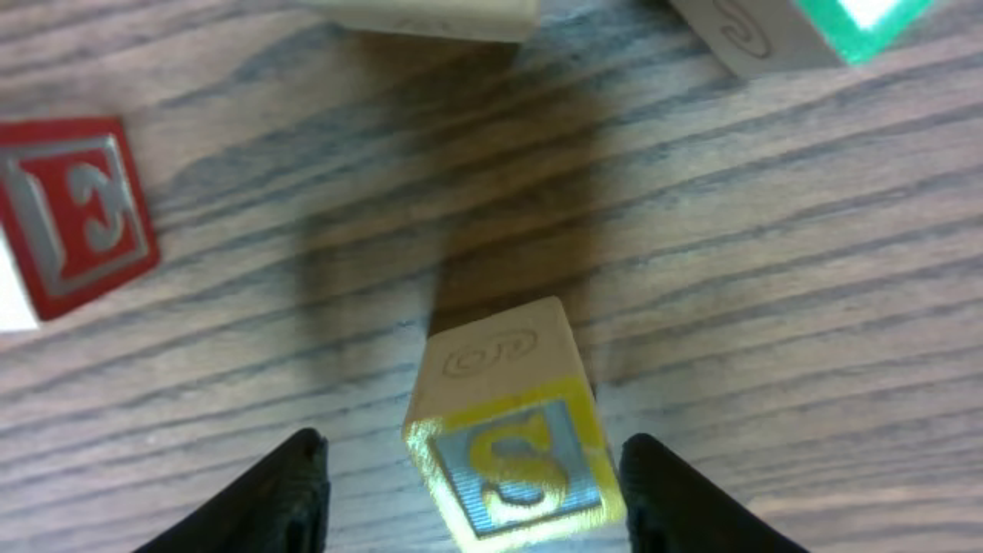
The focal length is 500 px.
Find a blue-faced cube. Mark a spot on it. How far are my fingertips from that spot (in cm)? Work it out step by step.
Where the fingertips would meet: at (486, 457), depth ~ 9.5 cm
Blue-faced cube: at (503, 435), depth ~ 7.5 cm
Forward = object depth - fingertip depth = 7.5 - 9.5 = -2.0 cm
Right of the fingertips ~ 0.3 cm
Down from the fingertips ~ -1.1 cm
Straight-line distance = sqrt(forward**2 + right**2 + down**2) = sqrt((-2.0)**2 + 0.3**2 + (-1.1)**2) = 2.3 cm
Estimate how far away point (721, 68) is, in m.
0.087
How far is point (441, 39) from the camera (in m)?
0.086
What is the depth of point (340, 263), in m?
0.100
